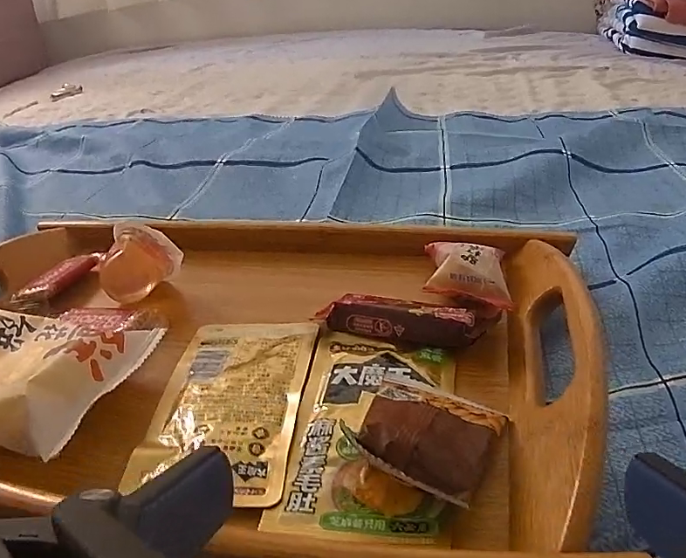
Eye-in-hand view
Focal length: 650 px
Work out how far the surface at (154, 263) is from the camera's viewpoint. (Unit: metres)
0.36 metres
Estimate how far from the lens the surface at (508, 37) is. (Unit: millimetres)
1382 millimetres
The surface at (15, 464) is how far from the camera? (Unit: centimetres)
25 centimetres
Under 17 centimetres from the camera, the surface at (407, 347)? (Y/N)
N
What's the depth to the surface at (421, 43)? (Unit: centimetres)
131 centimetres
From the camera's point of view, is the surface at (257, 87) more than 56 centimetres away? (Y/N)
Y
